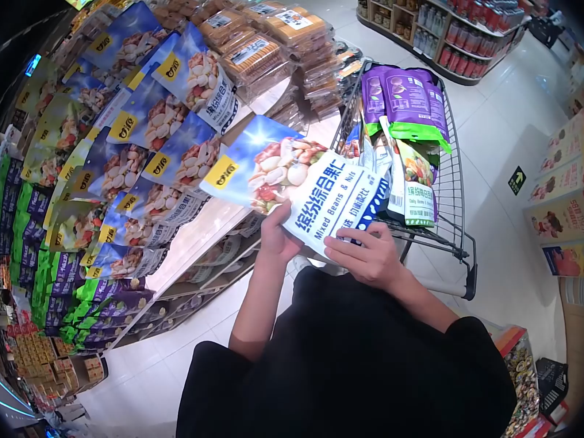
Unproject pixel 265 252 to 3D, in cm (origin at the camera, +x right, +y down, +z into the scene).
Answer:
(-4.6, 5.8, 38.2)

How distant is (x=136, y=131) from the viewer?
399 millimetres

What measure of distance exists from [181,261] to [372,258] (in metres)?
0.717

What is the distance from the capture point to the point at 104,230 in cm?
49.8

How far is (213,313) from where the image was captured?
151.8 cm

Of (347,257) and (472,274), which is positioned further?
(472,274)

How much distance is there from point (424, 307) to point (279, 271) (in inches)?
10.58

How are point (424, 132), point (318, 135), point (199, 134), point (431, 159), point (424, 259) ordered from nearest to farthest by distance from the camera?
point (199, 134) < point (424, 132) < point (431, 159) < point (318, 135) < point (424, 259)

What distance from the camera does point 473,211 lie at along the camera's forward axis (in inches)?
46.24

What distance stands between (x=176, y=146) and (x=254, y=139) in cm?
22.3

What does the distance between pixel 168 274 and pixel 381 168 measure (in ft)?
2.780

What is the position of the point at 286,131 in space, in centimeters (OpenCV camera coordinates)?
(-1.0, -18.7, 45.6)

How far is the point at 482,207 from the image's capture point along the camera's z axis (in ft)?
3.768

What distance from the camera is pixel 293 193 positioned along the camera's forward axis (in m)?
0.383

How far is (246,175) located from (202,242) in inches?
18.29

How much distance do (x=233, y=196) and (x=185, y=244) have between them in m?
0.487

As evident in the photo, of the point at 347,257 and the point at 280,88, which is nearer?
the point at 347,257

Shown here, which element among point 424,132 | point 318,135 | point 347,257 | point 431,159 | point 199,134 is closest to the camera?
point 347,257

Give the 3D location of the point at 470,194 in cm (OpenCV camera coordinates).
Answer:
(119.7, -17.4, 114.7)

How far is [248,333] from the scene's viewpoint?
37.3 cm

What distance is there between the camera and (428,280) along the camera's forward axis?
50.34 inches

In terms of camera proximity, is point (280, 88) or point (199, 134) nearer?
point (199, 134)

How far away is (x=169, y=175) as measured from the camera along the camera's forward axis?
1.771ft
